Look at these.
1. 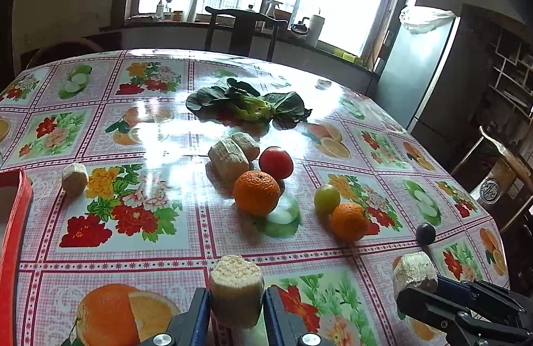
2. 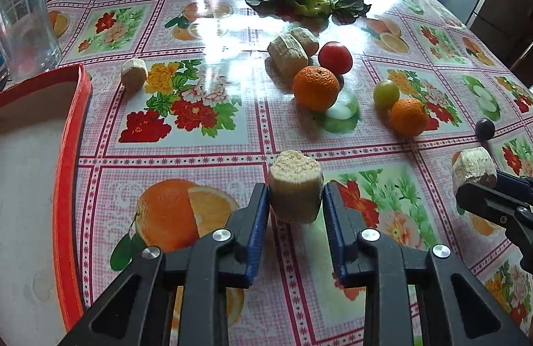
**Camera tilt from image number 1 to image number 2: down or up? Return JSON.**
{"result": "down"}

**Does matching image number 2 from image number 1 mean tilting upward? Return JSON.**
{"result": "no"}

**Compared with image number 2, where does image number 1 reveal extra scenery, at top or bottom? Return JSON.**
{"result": "top"}

